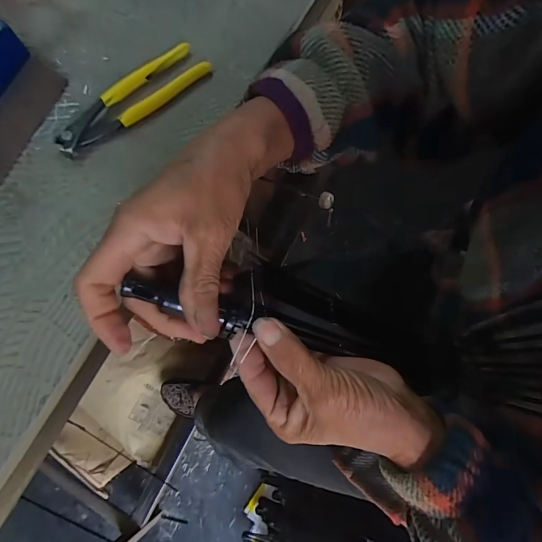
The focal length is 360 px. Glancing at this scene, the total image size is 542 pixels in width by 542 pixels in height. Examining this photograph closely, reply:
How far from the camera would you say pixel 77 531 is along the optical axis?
968 millimetres

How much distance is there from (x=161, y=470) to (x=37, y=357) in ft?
2.423

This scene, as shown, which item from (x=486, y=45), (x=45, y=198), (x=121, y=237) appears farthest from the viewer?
(x=45, y=198)

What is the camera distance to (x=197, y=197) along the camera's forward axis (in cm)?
17.9

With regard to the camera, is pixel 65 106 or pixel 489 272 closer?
pixel 489 272

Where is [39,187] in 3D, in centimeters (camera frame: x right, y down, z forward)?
(-21.9, -7.9, 33.7)

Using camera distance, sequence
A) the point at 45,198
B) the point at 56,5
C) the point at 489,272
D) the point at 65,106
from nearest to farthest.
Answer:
the point at 489,272
the point at 45,198
the point at 65,106
the point at 56,5

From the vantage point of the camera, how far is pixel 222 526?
0.930 m

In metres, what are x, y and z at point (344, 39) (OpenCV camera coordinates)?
(0.047, -0.149, 0.230)

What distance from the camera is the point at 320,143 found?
23.7cm

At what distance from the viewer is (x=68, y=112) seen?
369mm

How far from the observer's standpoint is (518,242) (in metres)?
0.230

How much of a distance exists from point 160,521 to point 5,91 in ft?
3.381

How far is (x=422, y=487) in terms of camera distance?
202mm

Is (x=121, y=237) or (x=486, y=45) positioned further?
(x=486, y=45)

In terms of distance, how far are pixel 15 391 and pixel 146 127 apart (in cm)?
25.6

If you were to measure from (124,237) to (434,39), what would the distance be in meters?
0.234

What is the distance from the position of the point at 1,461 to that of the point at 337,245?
1.055m

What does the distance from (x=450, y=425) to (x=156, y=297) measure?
19.3cm

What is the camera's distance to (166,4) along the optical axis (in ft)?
1.360

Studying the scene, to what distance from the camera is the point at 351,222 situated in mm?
1187

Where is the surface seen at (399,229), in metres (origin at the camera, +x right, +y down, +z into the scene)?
(0.423, -0.138, 1.175)

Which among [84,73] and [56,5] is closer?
[84,73]
